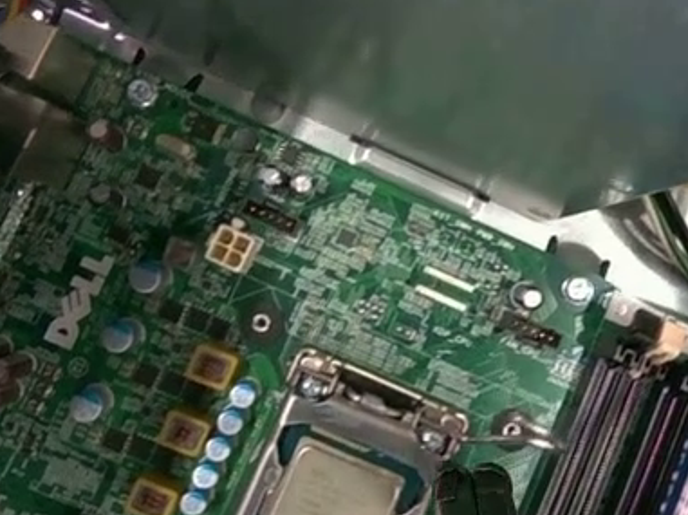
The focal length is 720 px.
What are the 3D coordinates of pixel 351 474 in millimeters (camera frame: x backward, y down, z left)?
(-193, 57, -2)

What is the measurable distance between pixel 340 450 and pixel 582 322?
3.00 inches

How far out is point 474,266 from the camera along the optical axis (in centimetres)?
20.0

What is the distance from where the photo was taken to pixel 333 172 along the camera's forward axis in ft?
0.66

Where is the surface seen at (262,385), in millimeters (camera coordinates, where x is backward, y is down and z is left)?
(-201, 35, 21)

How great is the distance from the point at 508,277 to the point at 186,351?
0.09m

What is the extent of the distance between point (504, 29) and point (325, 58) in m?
0.06

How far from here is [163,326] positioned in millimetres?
201

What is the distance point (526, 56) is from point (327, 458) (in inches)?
5.13

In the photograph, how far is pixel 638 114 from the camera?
9.6cm

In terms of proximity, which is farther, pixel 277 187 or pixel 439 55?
pixel 277 187

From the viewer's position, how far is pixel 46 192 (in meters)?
0.20

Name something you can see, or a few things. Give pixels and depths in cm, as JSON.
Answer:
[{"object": "green circuit board", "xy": [380, 266], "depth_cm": 20.1}]

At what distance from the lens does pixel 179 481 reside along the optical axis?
197 millimetres

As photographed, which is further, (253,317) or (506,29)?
(253,317)

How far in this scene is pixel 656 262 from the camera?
8.20 inches

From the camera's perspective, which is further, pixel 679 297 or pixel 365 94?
pixel 679 297

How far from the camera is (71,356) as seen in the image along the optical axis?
0.20m
